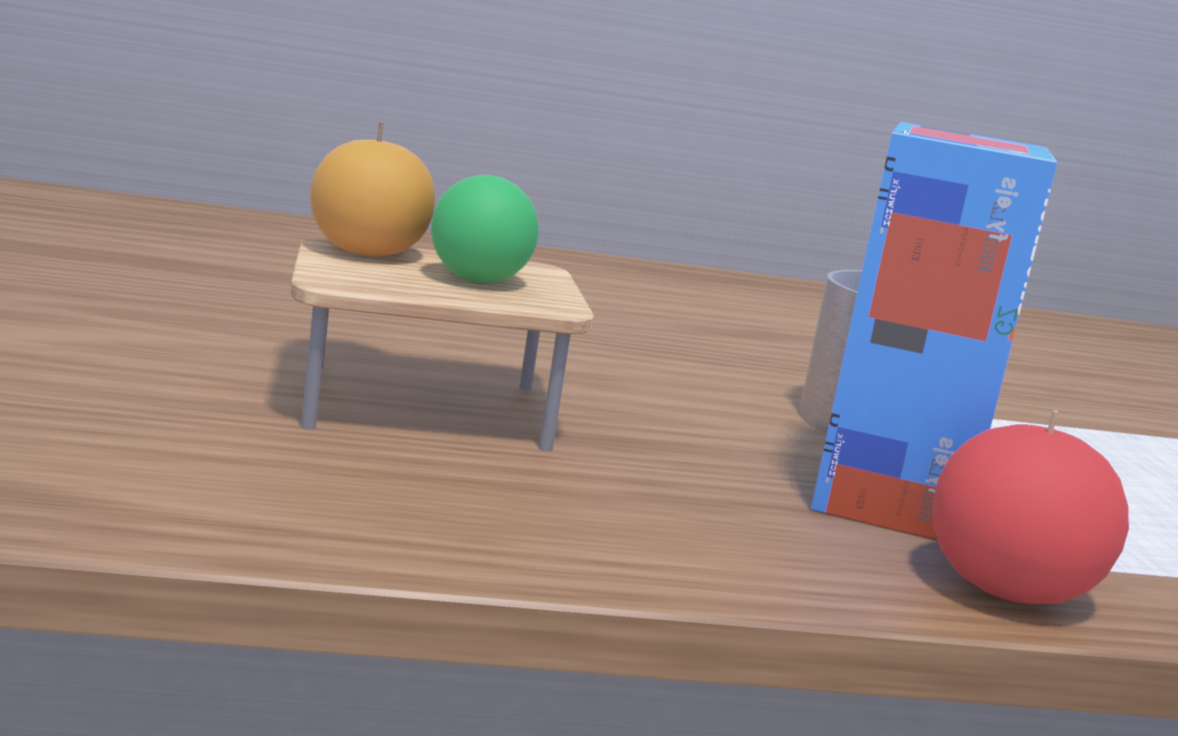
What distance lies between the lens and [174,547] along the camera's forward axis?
0.53m

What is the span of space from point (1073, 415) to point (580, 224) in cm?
47.2

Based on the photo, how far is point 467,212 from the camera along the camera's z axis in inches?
26.79

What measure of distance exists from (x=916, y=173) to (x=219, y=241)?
0.60m

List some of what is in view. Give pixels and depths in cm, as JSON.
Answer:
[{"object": "box", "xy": [930, 319], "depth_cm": 63.4}]

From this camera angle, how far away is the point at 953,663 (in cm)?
55.7

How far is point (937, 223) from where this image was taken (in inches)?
24.52

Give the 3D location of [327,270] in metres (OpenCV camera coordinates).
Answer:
(-0.134, -0.050, 0.688)

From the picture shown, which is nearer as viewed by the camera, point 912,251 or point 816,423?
point 912,251

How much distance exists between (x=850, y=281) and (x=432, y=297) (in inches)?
11.74

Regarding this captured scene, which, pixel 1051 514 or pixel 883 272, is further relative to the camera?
pixel 883 272

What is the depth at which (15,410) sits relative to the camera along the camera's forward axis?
637mm

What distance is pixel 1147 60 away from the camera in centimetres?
122.4

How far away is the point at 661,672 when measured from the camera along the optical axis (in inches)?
21.36

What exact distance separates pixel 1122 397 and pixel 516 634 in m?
0.64

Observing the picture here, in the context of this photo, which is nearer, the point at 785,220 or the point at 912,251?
the point at 912,251

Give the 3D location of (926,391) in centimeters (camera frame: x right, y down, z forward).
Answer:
(16.2, 1.1, 64.2)

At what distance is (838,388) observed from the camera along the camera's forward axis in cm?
65.3
